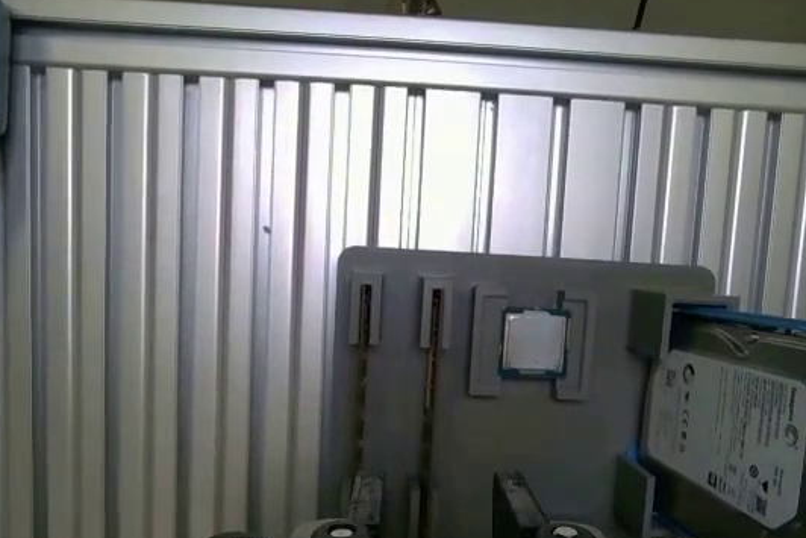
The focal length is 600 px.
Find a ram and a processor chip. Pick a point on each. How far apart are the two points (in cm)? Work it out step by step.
Ram: at (429, 400), depth ≈ 32.0 cm
Processor chip: at (531, 343), depth ≈ 31.4 cm
Offset in the image plane ≈ 6.1 cm
Depth offset = 32.0 − 31.4 = 0.6 cm
Total distance = √(offset in the image plane² + depth offset²) = √(6.1² + 0.6²) = 6.1 cm
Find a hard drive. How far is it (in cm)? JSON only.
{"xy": [743, 440], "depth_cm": 24.3}
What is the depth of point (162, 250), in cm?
32.1
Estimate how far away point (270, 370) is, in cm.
32.9
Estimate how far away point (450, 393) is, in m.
0.325
